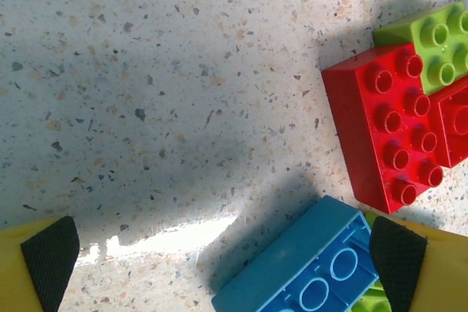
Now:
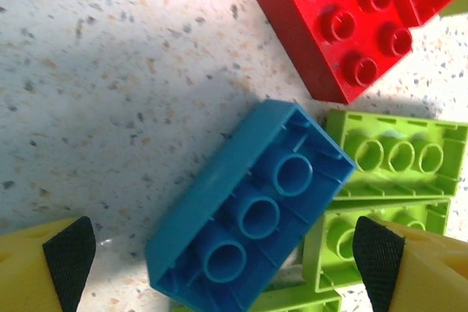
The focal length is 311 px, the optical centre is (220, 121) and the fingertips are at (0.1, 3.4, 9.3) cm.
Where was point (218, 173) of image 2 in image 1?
[288, 251]
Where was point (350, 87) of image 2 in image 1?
[393, 202]
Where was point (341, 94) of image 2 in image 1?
[385, 205]
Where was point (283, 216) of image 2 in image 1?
[328, 295]
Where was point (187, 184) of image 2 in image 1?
[251, 251]
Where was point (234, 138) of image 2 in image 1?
[297, 221]
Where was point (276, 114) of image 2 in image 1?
[341, 214]
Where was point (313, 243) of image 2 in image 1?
out of view
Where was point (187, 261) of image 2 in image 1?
out of view
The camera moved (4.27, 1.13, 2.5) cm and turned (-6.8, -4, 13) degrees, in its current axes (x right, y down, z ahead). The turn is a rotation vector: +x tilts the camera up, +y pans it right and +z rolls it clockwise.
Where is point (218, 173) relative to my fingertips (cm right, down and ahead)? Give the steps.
Match in image 1: (288, 251)
Lens distortion: small
Without the rotation = (288, 251) rotated by (6.8, 4, -13) degrees = (331, 192)
Disparity in x = 331 - 218 = 113 px
Pixels from centre = 331 - 220 = 111 px
Depth = (focal length * move right - pixels from centre * move ahead) / disparity = (311 * 4.27 - 111 * 2.5) / 113 = (1327.97 - 277.5) / 113 = 1050.47 / 113 = 9.3 cm
Right of the camera = (x - centre x) * depth / focal length = (218 - 220) * 9.3 / 311 = -0.1 cm
Down from the camera = (y - centre y) * depth / focal length = (173 - 121) * 9.3 / 311 = 1.6 cm
Offset = (right, down, depth) - fingertips = (-0.1, 1.6, 9.3) - (0.1, 3.4, 9.3) = (-0.2, -1.8, 0.0) cm
Is that point where the fingertips would close? maybe
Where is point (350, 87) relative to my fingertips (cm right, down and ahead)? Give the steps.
Match in image 1: (393, 202)
Lens distortion: small
Without the rotation = (393, 202) rotated by (6.8, 4, -13) degrees = (430, 122)
Disparity in x = 430 - 350 = 80 px
Pixels from centre = 430 - 220 = 210 px
Depth = (focal length * move right - pixels from centre * move ahead) / disparity = (311 * 4.27 - 210 * 2.5) / 80 = (1327.97 - 525) / 80 = 802.97 / 80 = 10.0 cm
Right of the camera = (x - centre x) * depth / focal length = (350 - 220) * 10.0 / 311 = 4.2 cm
Down from the camera = (y - centre y) * depth / focal length = (87 - 121) * 10.0 / 311 = -1.1 cm
Offset = (right, down, depth) - fingertips = (4.2, -1.1, 10.0) - (0.1, 3.4, 9.3) = (4.1, -4.5, 0.7) cm
Is that point where the fingertips would close? no
